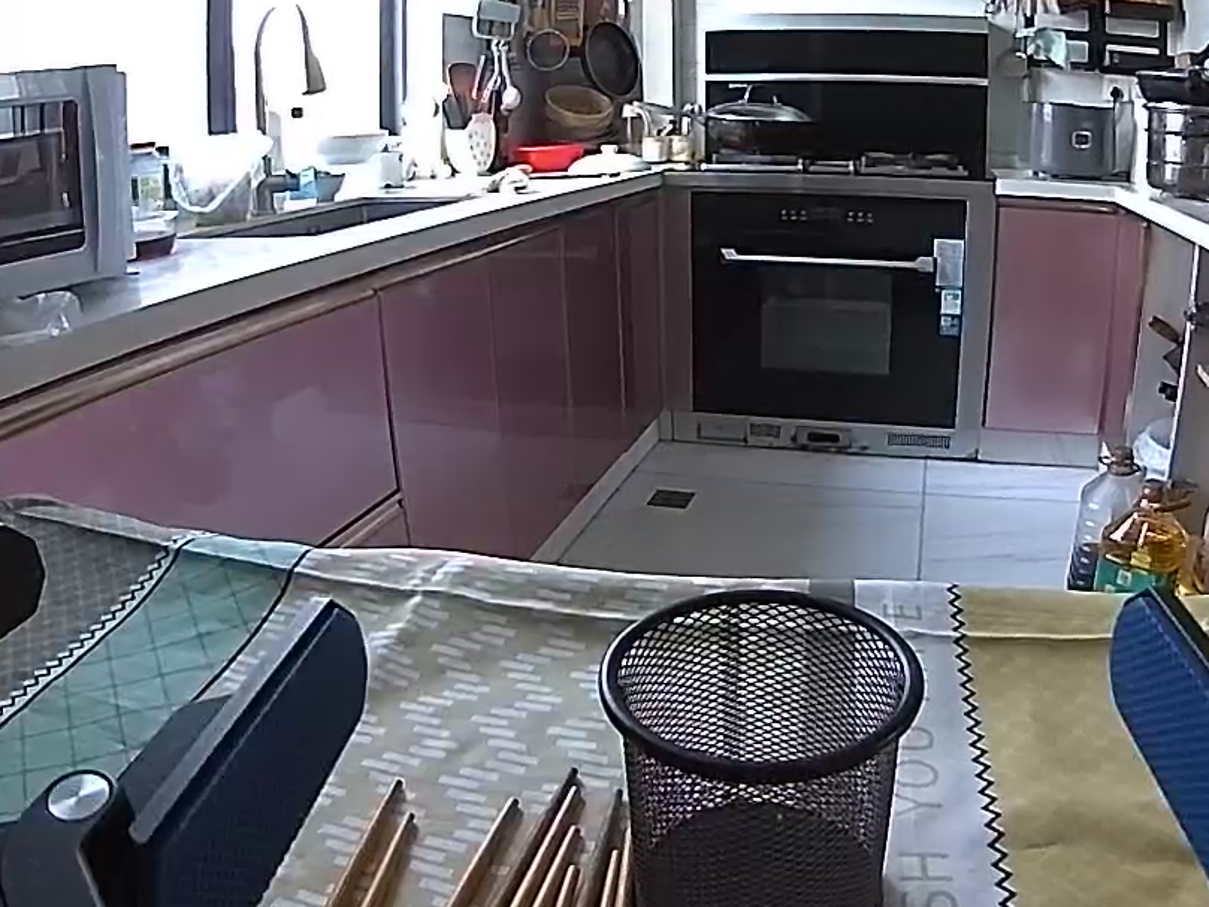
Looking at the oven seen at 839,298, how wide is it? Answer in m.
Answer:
Approximately 0.808 metres.
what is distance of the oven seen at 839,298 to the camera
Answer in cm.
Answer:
The depth is 247.5 centimetres.
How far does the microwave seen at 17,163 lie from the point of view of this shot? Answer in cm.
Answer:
Approximately 72.5 centimetres.
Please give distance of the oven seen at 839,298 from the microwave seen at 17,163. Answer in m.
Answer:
Somewhere around 2.033 metres.
